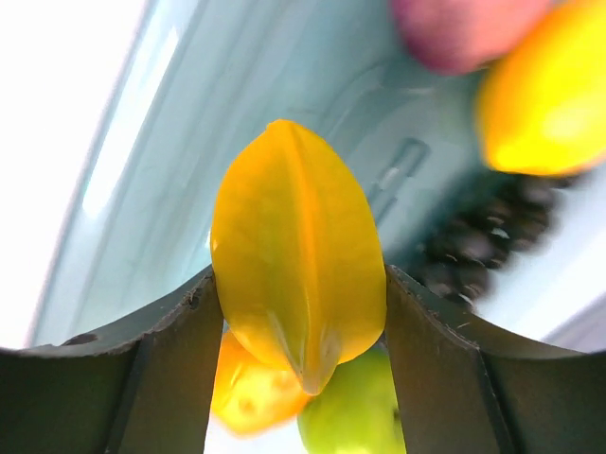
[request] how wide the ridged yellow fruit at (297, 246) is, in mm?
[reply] 76
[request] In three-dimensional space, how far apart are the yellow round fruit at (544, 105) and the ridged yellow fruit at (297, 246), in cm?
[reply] 12.1
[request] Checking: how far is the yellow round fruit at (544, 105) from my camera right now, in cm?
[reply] 14.9
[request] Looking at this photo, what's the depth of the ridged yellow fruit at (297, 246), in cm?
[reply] 11.0
